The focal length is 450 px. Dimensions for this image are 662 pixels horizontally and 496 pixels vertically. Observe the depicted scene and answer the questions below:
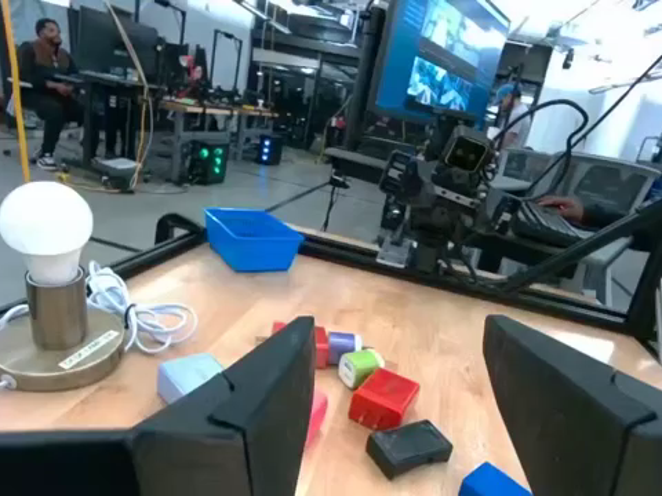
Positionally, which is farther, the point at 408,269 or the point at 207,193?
the point at 207,193

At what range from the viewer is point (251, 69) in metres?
5.08

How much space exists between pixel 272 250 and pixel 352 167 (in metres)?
0.66

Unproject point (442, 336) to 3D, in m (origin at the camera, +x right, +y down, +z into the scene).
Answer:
(0.145, 0.116, 0.575)

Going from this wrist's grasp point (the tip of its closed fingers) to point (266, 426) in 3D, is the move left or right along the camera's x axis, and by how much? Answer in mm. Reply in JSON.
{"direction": "left", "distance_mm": 26}

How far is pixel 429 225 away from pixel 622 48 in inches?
186.96

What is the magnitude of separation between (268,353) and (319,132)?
17.341ft

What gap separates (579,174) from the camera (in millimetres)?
1867

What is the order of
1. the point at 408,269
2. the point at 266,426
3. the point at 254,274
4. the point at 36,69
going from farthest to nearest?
the point at 36,69 > the point at 408,269 > the point at 254,274 > the point at 266,426

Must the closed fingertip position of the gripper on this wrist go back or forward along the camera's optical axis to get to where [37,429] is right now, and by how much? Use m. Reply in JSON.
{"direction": "forward", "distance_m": 0.213}

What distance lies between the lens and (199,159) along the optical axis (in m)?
4.17

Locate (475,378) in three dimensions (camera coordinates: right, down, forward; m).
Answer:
(0.161, 0.146, 0.488)

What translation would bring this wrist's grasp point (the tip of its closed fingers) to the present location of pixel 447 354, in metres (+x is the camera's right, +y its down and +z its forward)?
(0.125, 0.109, 0.422)

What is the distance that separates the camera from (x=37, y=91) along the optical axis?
3.67 m

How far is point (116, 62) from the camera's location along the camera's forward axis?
11.852 ft

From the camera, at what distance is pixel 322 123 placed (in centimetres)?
514.9

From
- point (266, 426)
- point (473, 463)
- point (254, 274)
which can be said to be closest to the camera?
point (266, 426)

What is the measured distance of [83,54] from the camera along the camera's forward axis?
3.47 m

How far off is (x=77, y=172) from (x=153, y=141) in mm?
667

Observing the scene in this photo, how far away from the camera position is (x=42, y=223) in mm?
332

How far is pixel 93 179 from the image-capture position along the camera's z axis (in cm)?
385.0

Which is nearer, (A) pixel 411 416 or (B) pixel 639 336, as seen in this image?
(A) pixel 411 416

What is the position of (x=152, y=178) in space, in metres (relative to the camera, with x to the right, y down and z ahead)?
(-1.652, -0.646, 4.244)

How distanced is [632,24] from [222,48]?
4115 millimetres

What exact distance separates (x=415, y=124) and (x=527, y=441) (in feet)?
4.17

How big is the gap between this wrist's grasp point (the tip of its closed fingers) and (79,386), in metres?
0.35

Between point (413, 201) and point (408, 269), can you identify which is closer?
point (413, 201)
